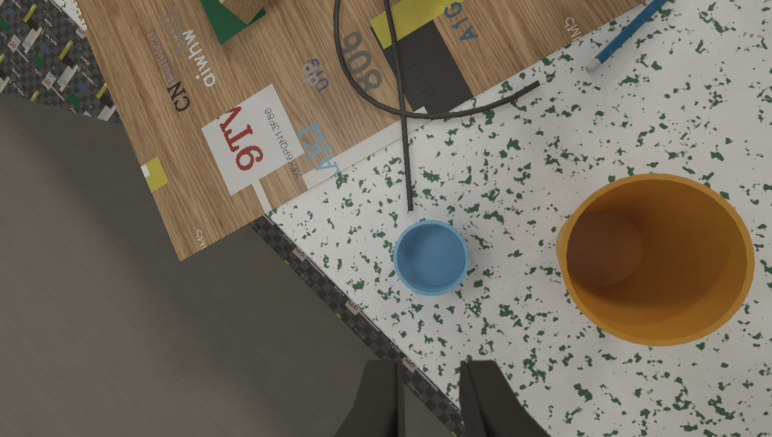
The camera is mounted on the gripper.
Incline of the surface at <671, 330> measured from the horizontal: 83 degrees
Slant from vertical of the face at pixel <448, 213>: 90 degrees
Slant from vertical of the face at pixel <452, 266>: 90 degrees
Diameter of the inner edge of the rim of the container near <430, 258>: 4.9 centimetres
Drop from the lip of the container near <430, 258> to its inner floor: 2.7 centimetres
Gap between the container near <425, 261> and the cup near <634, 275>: 5.7 centimetres
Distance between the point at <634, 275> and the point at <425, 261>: 14.5 centimetres
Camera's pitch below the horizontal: 76 degrees
